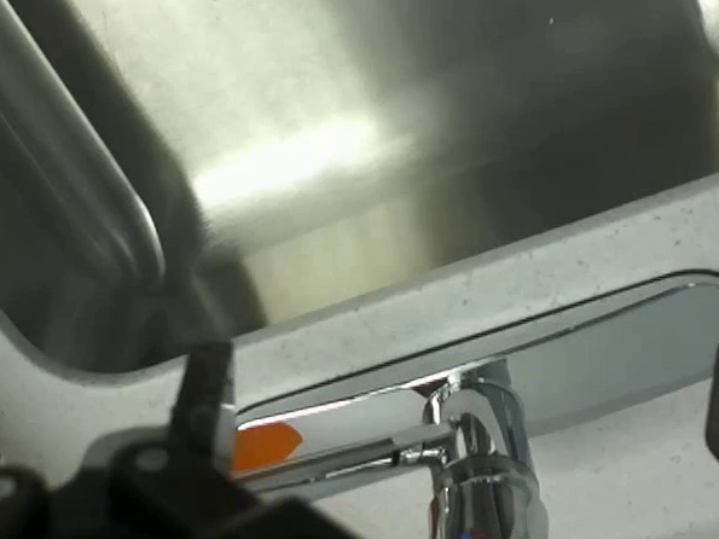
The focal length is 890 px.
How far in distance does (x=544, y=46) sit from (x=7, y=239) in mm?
302

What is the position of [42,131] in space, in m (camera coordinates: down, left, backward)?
(-0.076, 0.175, -0.477)

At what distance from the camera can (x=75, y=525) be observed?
10.9cm

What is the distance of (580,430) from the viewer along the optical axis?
1.475 feet

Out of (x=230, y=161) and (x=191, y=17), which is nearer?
(x=191, y=17)

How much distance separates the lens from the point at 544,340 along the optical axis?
398mm

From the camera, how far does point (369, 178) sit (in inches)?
20.41

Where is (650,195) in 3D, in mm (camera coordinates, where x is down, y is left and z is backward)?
(-31, -122, -382)

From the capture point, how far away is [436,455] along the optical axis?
0.381 m

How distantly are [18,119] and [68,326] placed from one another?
0.385 feet

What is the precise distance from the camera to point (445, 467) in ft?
1.229

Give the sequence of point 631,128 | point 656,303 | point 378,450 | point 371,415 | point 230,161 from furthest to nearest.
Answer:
point 230,161
point 631,128
point 371,415
point 656,303
point 378,450

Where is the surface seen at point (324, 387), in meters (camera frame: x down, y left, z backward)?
(0.056, 0.017, -0.425)

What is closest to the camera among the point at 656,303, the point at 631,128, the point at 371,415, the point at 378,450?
the point at 378,450

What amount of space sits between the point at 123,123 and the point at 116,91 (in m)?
0.019

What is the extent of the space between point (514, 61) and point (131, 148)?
0.223m

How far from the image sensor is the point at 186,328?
483 millimetres

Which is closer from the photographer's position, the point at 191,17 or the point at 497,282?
the point at 497,282

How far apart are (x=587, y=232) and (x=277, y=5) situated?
212 millimetres

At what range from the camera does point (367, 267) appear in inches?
17.40

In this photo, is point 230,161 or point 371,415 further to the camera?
point 230,161

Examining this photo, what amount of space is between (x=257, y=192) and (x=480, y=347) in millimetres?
186

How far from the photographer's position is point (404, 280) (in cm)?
40.7
